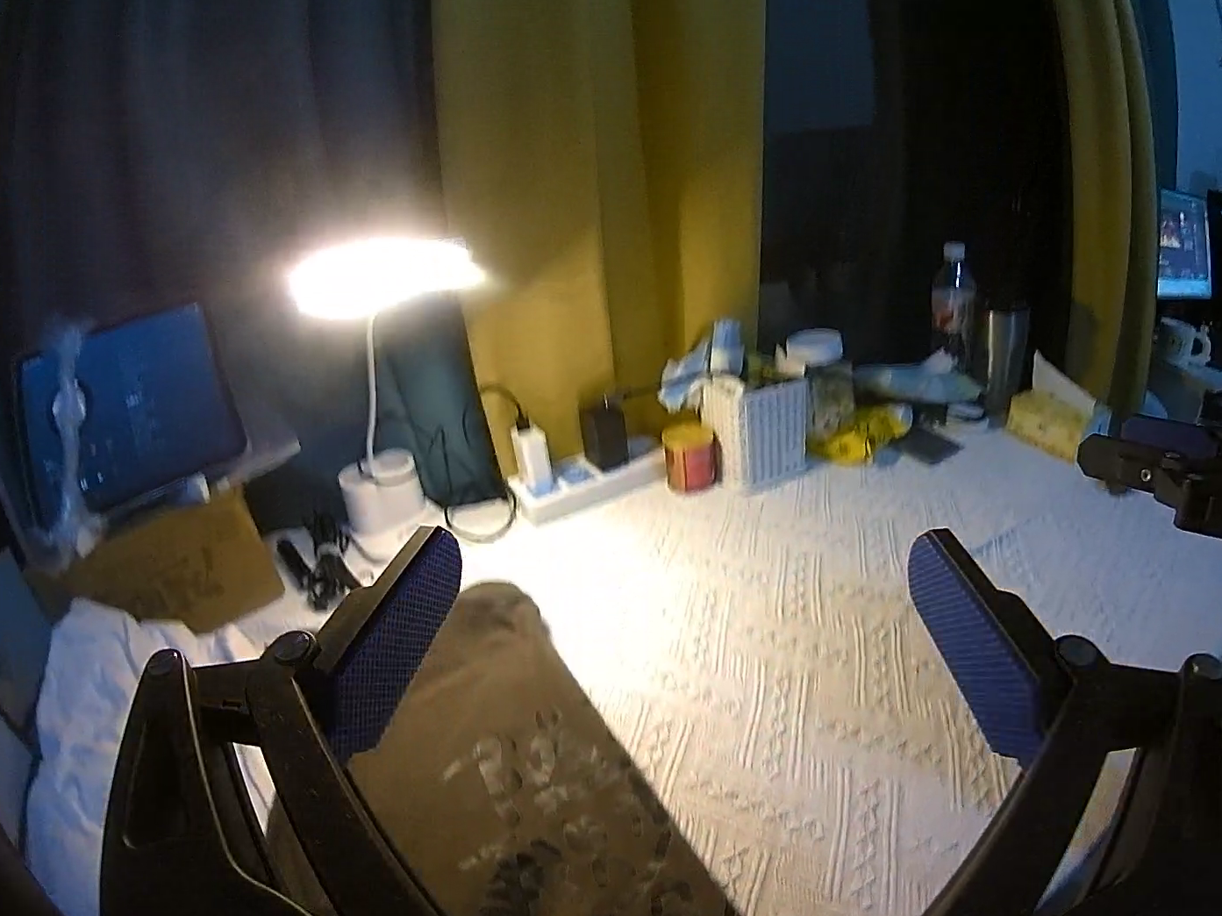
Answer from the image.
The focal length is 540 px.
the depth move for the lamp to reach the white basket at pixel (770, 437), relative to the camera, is farther
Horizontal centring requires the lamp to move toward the right.
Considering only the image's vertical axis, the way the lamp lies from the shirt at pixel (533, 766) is up.
